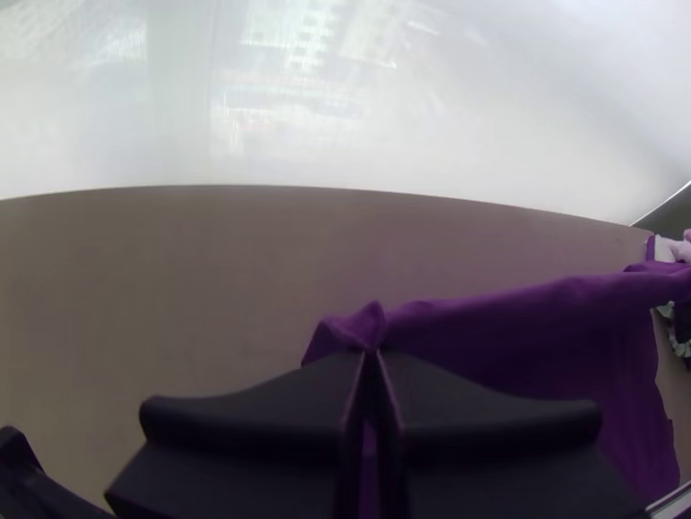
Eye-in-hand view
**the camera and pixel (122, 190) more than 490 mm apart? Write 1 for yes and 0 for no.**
0

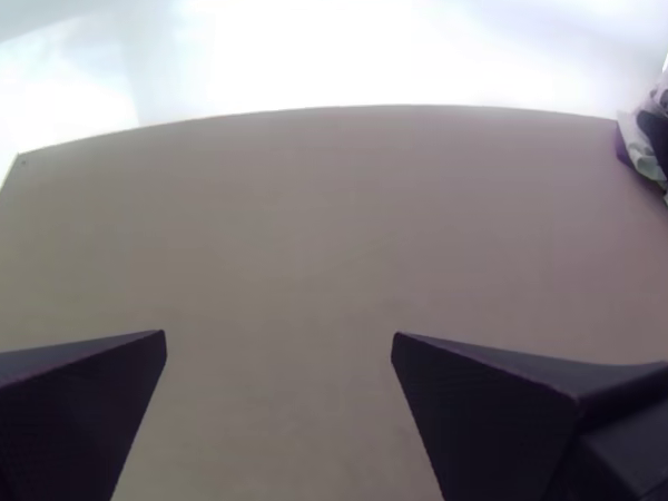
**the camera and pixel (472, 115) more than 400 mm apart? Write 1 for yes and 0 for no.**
1

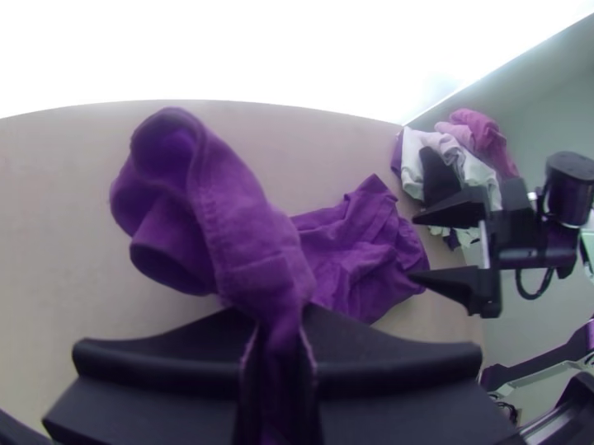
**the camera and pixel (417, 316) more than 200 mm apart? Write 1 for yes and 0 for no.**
1

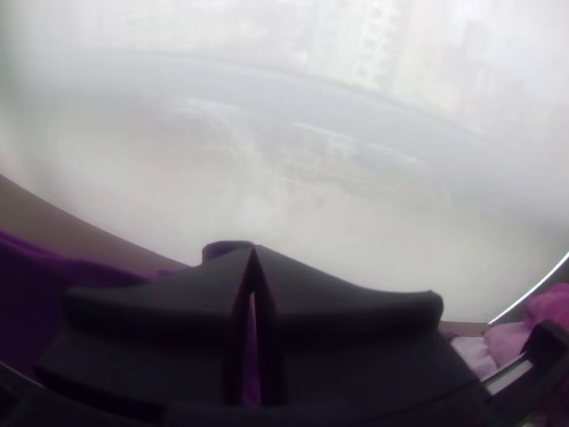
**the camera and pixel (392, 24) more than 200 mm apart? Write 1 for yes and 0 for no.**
1

